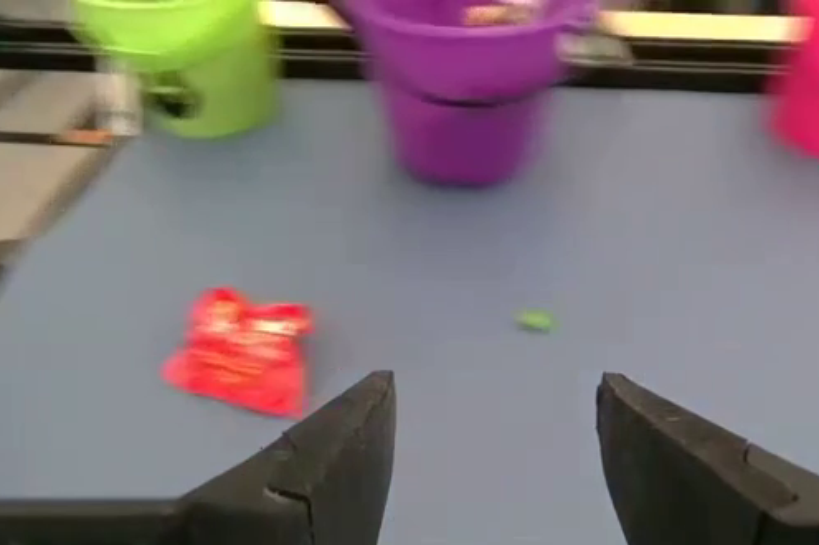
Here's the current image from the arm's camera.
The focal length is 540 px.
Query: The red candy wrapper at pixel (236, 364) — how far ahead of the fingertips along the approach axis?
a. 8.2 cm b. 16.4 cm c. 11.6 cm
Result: b. 16.4 cm
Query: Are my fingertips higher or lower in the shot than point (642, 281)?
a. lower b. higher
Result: a. lower
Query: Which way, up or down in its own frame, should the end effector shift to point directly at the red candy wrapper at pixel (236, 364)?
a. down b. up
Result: a. down
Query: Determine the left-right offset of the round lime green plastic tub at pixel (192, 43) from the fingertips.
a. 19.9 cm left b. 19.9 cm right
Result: a. 19.9 cm left
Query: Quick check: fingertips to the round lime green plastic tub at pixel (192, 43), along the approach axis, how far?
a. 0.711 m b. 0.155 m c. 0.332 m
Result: c. 0.332 m
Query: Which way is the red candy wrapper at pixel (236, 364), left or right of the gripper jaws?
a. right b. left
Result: b. left
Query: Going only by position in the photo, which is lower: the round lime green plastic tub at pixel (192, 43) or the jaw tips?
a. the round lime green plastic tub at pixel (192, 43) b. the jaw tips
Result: b. the jaw tips
